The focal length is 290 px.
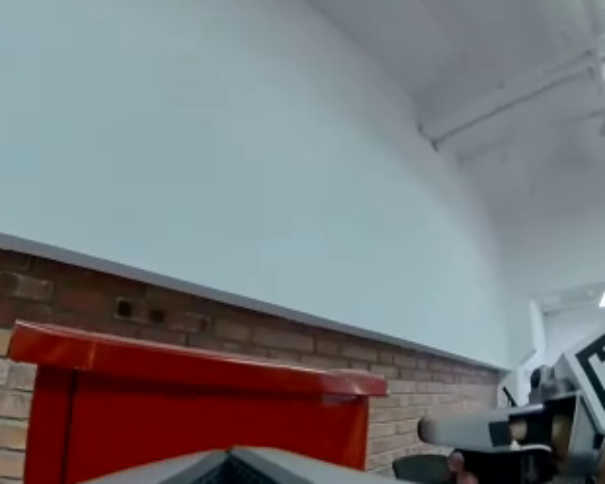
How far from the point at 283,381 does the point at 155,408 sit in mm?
104

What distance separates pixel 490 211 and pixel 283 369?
3.50 meters

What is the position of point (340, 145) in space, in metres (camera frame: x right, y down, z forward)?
(0.143, -0.351, 1.102)

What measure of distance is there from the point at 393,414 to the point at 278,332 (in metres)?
0.71

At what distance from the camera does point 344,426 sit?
0.27 metres

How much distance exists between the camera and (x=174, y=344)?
583 mm

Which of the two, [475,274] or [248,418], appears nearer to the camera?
[248,418]

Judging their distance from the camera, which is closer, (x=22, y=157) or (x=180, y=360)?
(x=180, y=360)

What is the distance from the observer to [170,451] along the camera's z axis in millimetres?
151

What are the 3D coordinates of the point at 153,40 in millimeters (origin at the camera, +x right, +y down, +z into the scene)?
(-356, -557, 665)

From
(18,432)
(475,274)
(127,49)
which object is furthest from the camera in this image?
(475,274)

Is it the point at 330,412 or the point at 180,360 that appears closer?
the point at 180,360

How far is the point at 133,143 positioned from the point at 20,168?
22.7 cm

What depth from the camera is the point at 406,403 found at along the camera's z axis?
47.26 inches

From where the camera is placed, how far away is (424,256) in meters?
1.36

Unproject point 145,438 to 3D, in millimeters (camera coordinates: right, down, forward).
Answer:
(-97, 126, 143)

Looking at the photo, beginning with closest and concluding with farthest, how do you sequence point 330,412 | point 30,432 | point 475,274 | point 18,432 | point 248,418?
1. point 30,432
2. point 248,418
3. point 330,412
4. point 18,432
5. point 475,274

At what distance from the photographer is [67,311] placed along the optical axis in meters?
0.45

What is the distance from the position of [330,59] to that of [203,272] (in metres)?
1.25

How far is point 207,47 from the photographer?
2.608 ft

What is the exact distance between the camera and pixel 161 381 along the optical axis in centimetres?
16.0

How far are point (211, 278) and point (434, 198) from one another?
1492 mm

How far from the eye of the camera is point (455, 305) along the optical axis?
153.7 cm
